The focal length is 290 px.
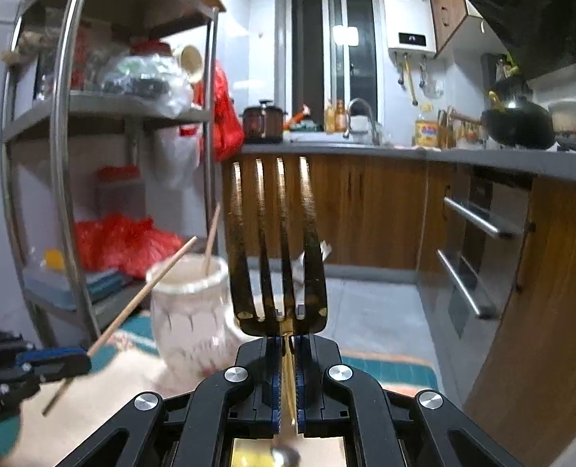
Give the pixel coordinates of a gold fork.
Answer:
(287, 325)

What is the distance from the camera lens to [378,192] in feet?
5.033

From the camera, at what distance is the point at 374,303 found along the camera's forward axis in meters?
1.434

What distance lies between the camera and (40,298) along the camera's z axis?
49.6 centimetres

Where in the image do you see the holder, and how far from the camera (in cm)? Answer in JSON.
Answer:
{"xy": [190, 311], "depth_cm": 23.8}

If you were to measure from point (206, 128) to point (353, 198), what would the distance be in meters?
0.959

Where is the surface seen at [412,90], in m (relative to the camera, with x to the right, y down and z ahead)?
(0.885, -1.034, 1.778)

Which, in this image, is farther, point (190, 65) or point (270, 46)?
point (270, 46)

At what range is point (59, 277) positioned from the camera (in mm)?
500

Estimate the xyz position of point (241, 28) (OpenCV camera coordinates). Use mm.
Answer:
(-342, -1522, 1742)

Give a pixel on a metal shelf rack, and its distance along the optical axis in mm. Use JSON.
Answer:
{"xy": [61, 144], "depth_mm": 373}

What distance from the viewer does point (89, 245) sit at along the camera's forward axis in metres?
0.589

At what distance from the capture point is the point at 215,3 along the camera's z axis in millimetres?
814

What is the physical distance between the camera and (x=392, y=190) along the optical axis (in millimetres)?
1508

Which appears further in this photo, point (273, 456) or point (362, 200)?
point (362, 200)

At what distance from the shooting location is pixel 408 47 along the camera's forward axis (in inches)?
61.97

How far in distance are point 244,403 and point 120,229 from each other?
70.3 centimetres

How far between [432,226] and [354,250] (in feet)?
1.610

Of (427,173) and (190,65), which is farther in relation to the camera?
(427,173)

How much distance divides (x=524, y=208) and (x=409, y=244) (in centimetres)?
112.5
